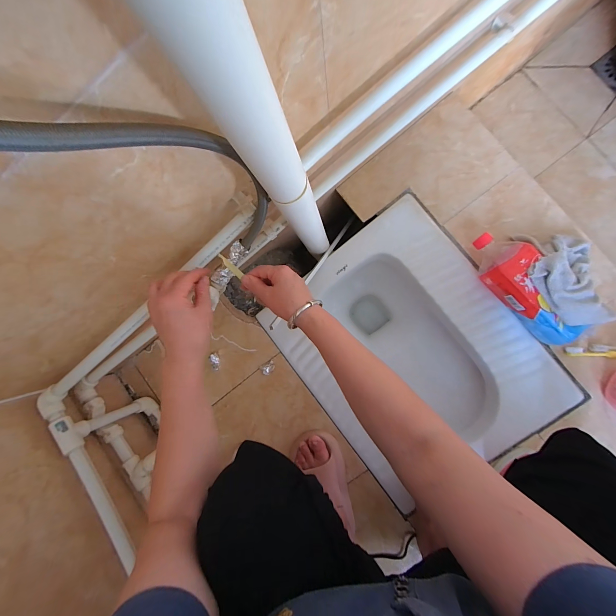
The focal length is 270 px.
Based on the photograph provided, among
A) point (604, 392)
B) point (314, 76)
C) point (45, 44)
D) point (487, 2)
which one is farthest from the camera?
point (604, 392)

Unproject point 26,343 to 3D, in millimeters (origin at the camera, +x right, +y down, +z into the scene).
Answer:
(-379, 48, 358)

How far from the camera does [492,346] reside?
519mm

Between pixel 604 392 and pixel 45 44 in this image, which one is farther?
pixel 604 392

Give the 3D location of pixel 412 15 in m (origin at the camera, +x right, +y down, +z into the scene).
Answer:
(0.119, -0.334, 0.303)

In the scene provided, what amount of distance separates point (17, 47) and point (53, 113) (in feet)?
0.111

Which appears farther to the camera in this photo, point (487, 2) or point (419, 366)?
point (419, 366)

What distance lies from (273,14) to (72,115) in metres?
0.167

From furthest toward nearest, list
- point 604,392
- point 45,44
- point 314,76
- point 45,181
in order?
point 604,392 → point 314,76 → point 45,181 → point 45,44

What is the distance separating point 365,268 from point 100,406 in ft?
1.995

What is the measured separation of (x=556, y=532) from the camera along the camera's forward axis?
7.08 inches

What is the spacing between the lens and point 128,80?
7.30 inches

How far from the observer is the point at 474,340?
1.734 ft

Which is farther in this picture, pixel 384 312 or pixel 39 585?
pixel 384 312

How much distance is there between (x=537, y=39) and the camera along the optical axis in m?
0.643

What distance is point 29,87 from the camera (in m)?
0.160

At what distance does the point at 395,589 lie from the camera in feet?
0.702

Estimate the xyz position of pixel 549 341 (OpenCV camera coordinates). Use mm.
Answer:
(427, 60, 470)

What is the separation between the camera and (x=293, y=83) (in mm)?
273

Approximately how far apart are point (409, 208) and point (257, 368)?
465 mm

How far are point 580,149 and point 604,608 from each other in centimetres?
96.2

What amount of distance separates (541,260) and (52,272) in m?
0.678

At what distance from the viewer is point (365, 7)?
25.9 cm
